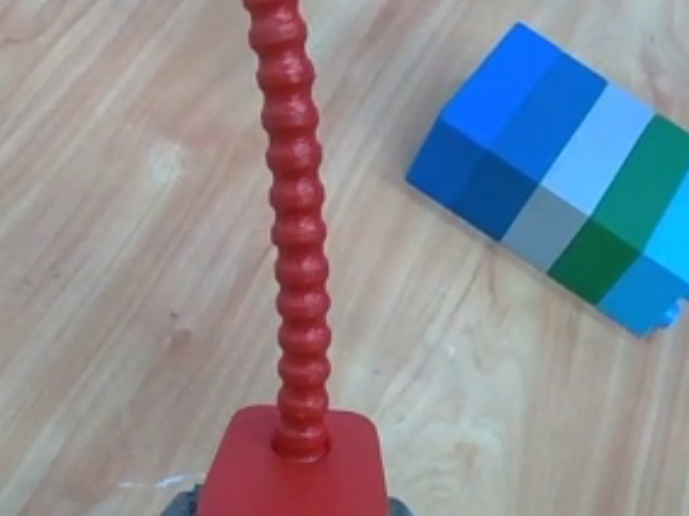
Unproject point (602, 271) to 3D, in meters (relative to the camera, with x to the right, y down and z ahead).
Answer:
(0.083, 0.005, 0.346)

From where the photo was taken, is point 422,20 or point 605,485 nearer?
point 605,485

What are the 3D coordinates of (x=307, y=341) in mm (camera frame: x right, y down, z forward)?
(-4, 9, 105)

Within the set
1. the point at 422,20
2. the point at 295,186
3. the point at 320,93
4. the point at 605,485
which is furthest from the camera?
the point at 422,20

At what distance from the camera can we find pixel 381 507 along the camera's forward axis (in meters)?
0.105

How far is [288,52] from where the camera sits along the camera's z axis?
0.099 metres

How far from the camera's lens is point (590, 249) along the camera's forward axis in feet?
1.126

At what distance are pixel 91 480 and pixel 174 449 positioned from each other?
0.96 inches

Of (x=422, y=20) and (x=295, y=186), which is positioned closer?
(x=295, y=186)

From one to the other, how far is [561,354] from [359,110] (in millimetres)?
111

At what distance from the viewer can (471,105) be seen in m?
0.347

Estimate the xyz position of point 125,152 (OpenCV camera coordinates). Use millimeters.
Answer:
(-69, -33, 336)

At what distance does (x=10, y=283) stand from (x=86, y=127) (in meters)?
0.065

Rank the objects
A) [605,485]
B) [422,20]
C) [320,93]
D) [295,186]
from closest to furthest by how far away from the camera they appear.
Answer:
1. [295,186]
2. [605,485]
3. [320,93]
4. [422,20]

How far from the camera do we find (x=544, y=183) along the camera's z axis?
13.29 inches

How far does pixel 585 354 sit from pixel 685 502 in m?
0.056

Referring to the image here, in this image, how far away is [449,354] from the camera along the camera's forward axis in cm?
32.7

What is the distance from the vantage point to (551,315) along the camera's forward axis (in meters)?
0.349

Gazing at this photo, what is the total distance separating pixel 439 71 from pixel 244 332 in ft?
0.475

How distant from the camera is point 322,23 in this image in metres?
0.399

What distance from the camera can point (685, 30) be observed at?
1.526 ft

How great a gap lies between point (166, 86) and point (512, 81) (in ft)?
0.376

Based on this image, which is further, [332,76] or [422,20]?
[422,20]
